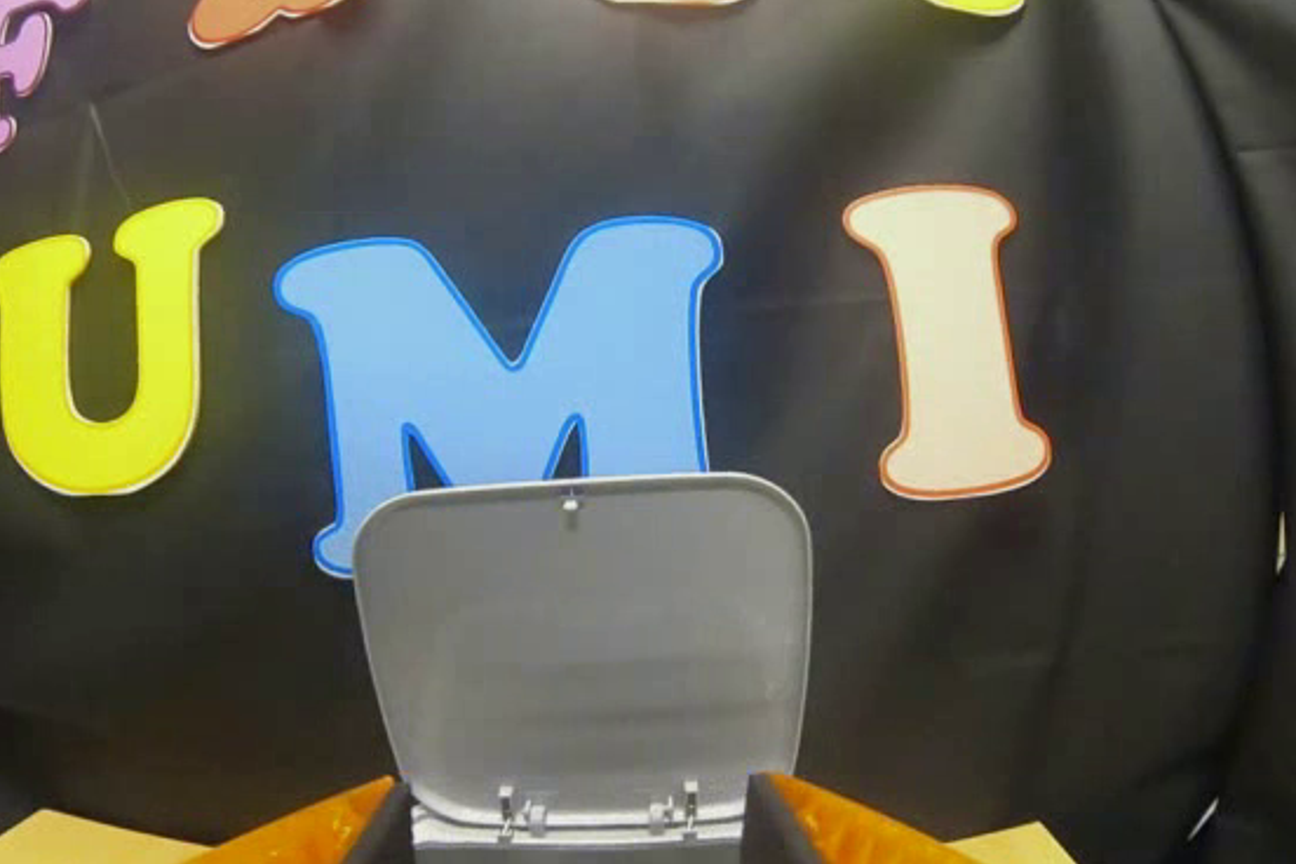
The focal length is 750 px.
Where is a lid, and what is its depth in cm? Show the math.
Pixel: (581, 604)
Endpoints: (369, 664), (806, 645)
Apparent span = sqrt((806 - 369)^2 + (664 - 645)^2) = 437 px
Real span: about 19.7 cm
Depth = focal length * real span / apparent span = 750 * 19.7 / 437 = 33.8 cm
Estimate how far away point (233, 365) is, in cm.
58.4
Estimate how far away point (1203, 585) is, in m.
0.568
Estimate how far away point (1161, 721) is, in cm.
58.4
